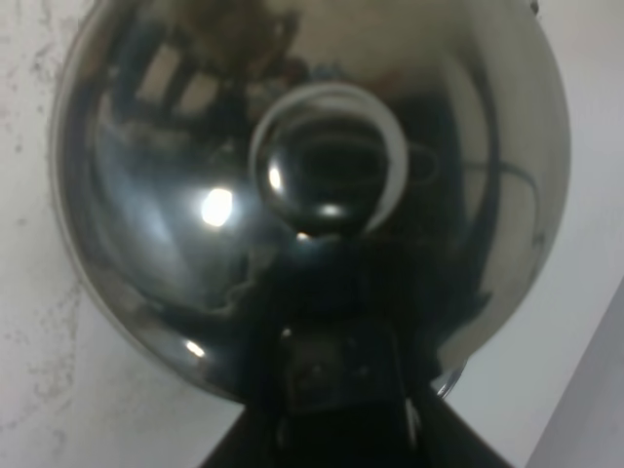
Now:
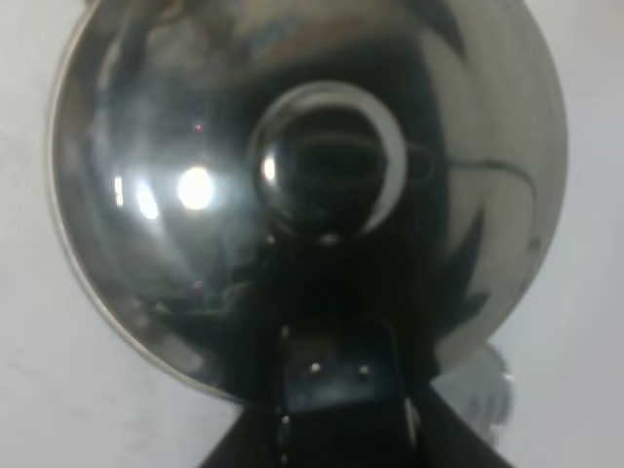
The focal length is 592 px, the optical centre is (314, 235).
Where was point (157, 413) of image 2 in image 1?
[78, 357]
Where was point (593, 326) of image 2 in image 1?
[553, 297]
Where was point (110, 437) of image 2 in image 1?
[15, 380]
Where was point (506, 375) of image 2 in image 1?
hidden
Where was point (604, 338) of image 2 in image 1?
[558, 310]
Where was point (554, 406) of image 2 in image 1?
[494, 369]
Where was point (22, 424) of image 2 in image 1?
out of view
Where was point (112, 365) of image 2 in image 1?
[27, 298]
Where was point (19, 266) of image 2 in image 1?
out of view
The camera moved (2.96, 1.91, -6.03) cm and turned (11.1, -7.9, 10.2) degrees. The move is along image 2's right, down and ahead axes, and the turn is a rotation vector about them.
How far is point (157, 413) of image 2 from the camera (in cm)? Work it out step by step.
Match in image 1: (78, 357)
Lens distortion: small
Corrected for the turn = (78, 357) rotated by (-11.1, 7.9, -10.2) degrees = (192, 509)
Disparity in y = 509 - 413 = 96 px
Pixels from centre = 509 - 235 = 274 px
Depth = (focal length * move down - pixels from centre * move ahead) / disparity = (592 * 1.91 - 274 * (-6.03)) / 96 = (1130.72 - (-1652.22)) / 96 = 2782.94 / 96 = 29.0 cm
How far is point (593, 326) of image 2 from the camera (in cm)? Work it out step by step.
Match in image 1: (553, 297)
Lens distortion: small
Corrected for the turn = (553, 297) rotated by (-11.1, 7.9, -10.2) degrees = (684, 369)
Disparity in x = 684 - 593 = 91 px
Pixels from centre = 684 - 314 = 370 px
Depth = (focal length * move right - pixels from centre * move ahead) / disparity = (592 * 2.96 - 370 * (-6.03)) / 91 = (1752.32 - (-2231.1)) / 91 = 3983.42 / 91 = 43.8 cm
